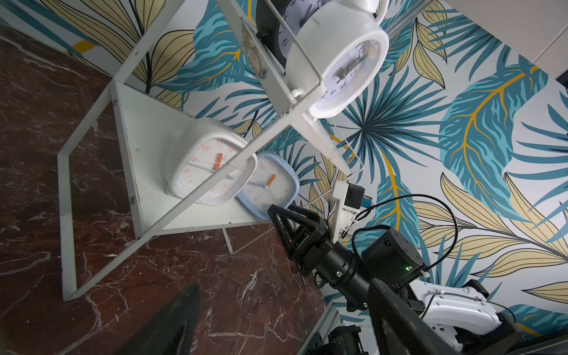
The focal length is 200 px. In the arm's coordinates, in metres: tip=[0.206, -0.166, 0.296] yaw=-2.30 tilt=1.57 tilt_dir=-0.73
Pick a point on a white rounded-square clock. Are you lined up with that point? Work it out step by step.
White rounded-square clock: at (210, 143)
Where the gripper would land, going straight down: below the picture
Offset right in the picture ≈ -0.064 m
Offset up in the picture ≈ 0.145 m
Picture right, in the arm's axes = (cos(yaw), sin(yaw)) = (cos(-2.30), sin(-2.30)) = (-0.666, -0.746)
Picture up, in the arm's axes = (-sin(yaw), cos(yaw)) = (0.746, -0.666)
Move = offset right × picture right + offset up × picture up = -0.064 × (-0.666, -0.746) + 0.145 × (0.746, -0.666) = (0.151, -0.049) m
Target = tip + move = (0.206, -0.166) + (0.151, -0.049) = (0.357, -0.215) m
Length of the move = √(0.151² + (-0.049)²) = 0.159 m
Lined up (within 0.02 m)? 0.159 ≥ 0.02, so no
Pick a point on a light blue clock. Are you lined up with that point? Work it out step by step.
Light blue clock: at (271, 188)
Where the gripper would land, going straight down: below the picture
Offset right in the picture ≈ 0.048 m
Offset up in the picture ≈ 0.221 m
Picture right, in the arm's axes = (cos(yaw), sin(yaw)) = (cos(-2.30), sin(-2.30)) = (-0.666, -0.746)
Picture up, in the arm's axes = (-sin(yaw), cos(yaw)) = (0.746, -0.666)
Move = offset right × picture right + offset up × picture up = 0.048 × (-0.666, -0.746) + 0.221 × (0.746, -0.666) = (0.133, -0.183) m
Target = tip + move = (0.206, -0.166) + (0.133, -0.183) = (0.339, -0.349) m
Length of the move = √(0.133² + (-0.183)²) = 0.226 m
Lined up (within 0.02 m)? 0.226 ≥ 0.02, so no
